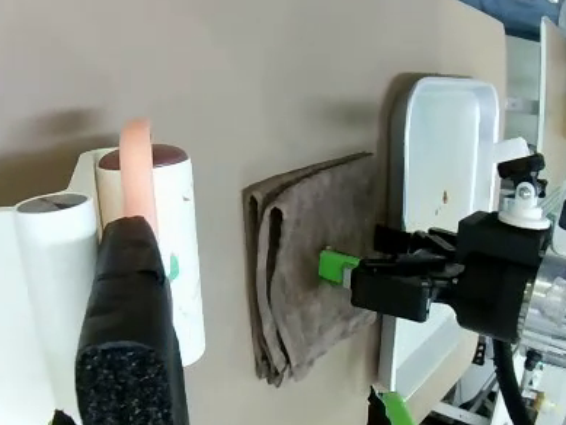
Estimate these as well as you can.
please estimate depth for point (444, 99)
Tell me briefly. 606 millimetres or so.
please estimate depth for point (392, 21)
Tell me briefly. 482 millimetres or so.
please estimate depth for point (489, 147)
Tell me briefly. 730 millimetres or so.
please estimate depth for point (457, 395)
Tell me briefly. 2255 millimetres or so.
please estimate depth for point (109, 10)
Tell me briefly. 248 millimetres or so.
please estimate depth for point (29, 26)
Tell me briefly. 215 millimetres or so.
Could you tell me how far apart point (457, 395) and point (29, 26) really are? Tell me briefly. ~2425 millimetres
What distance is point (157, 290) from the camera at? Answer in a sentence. It's roughly 126 millimetres from the lens.
